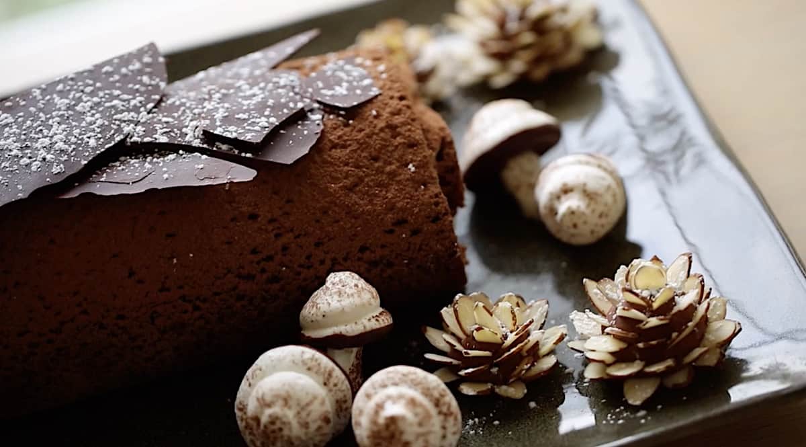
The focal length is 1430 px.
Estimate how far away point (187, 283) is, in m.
0.495
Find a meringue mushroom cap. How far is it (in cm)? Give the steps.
Location: (503, 140)
Endpoints: (461, 169), (544, 112)
Apparent size = √((544 − 461)² + (169 − 112)²) = 101 px
Physical size ≈ 3.9 cm
Distance = focal length × physical size / apparent size = 1430 × 3.9 / 101 = 55.2 cm
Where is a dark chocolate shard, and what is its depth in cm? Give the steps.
Location: (160, 173)
Endpoints: (60, 196), (254, 170)
Apparent size = √((254 − 60)² + (196 − 170)²) = 196 px
Physical size ≈ 6.6 cm
Distance = focal length × physical size / apparent size = 1430 × 6.6 / 196 = 48.2 cm
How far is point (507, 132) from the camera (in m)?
0.552
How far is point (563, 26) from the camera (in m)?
0.621
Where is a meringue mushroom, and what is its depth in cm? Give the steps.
Location: (345, 320)
Endpoints: (339, 272), (354, 390)
Apparent size = √((354 − 339)² + (390 − 272)²) = 119 px
Physical size ≈ 3.9 cm
Distance = focal length × physical size / apparent size = 1430 × 3.9 / 119 = 46.9 cm
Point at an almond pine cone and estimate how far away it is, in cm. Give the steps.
Location: (652, 327)
Endpoints: (568, 345), (726, 309)
Apparent size = √((726 − 568)² + (345 − 309)²) = 162 px
Physical size ≈ 5.2 cm
Distance = focal length × physical size / apparent size = 1430 × 5.2 / 162 = 45.9 cm
